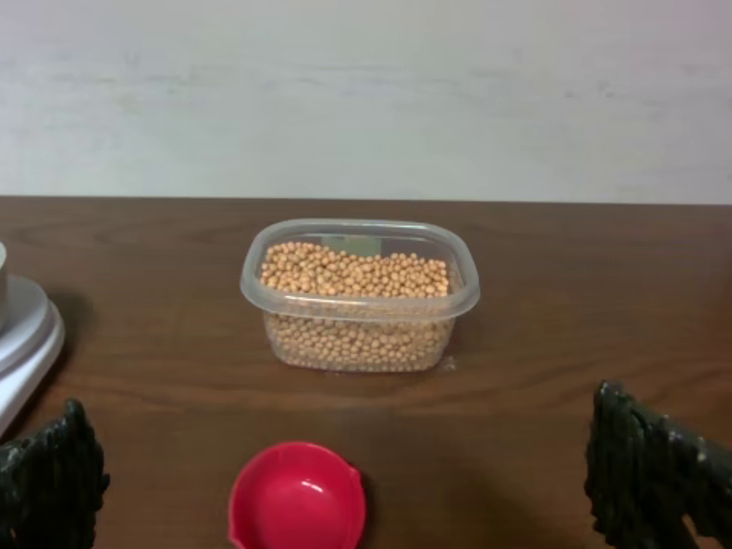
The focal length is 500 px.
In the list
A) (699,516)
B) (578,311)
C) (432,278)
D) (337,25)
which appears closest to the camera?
(699,516)

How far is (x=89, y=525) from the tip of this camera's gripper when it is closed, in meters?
0.048

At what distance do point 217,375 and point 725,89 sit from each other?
2.111ft

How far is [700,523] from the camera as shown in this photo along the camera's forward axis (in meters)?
0.065

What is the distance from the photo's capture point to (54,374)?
335 millimetres

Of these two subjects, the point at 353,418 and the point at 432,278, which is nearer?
the point at 353,418

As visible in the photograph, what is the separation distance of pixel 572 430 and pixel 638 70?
17.77 inches

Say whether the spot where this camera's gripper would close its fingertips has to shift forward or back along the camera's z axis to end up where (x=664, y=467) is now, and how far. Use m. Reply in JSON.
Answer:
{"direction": "back", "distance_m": 0.021}

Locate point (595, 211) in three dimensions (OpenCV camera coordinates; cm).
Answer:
(28.2, -7.8, 62.9)

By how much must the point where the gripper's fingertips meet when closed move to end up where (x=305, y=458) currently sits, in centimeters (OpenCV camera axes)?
(-2.5, 6.1, 16.1)

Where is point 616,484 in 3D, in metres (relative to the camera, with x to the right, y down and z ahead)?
(0.039, 0.033, 0.081)

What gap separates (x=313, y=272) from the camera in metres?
0.365

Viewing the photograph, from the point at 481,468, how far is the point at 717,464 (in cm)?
24.6

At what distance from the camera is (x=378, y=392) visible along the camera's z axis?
13.47 inches

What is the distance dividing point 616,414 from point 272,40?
54.0 centimetres

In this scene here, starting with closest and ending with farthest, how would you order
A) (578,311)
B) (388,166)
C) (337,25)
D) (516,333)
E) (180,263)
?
(516,333)
(578,311)
(180,263)
(337,25)
(388,166)

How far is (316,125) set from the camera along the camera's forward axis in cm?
57.6

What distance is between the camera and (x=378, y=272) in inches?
15.32

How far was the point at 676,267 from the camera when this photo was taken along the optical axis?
516 millimetres

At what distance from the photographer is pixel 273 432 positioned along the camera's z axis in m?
0.307

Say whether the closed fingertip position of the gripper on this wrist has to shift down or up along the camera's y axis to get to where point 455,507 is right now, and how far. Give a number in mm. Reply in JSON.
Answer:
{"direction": "down", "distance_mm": 92}

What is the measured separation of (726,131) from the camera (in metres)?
0.621

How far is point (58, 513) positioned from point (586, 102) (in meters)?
0.640

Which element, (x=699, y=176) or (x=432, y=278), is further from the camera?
(x=699, y=176)

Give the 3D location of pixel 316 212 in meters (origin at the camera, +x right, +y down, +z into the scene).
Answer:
(-0.060, -0.074, 0.588)

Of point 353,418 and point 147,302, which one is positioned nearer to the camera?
point 353,418

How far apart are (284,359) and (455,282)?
0.134 m
